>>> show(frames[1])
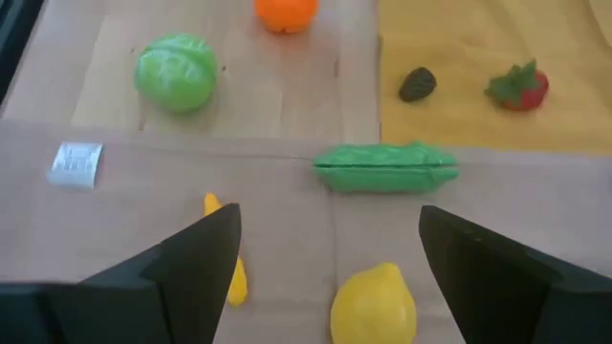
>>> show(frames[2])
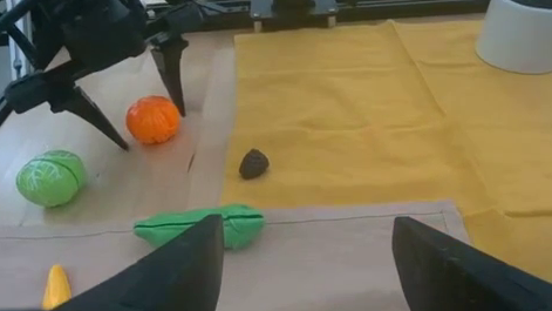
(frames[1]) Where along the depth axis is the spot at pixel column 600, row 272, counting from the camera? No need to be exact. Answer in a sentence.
The spot at pixel column 600, row 272 sits about 21 centimeters away.
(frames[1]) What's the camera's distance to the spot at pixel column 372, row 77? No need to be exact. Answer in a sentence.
The depth is 25 centimeters.
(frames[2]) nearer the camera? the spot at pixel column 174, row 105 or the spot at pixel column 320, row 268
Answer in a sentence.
The spot at pixel column 320, row 268 sits closer.
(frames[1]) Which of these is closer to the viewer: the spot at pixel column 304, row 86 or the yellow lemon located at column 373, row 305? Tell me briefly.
The yellow lemon located at column 373, row 305, I think.
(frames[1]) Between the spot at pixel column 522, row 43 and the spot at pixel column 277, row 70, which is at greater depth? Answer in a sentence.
The spot at pixel column 522, row 43 is more distant.
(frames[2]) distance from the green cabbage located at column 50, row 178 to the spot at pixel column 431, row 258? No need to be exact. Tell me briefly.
31 centimeters
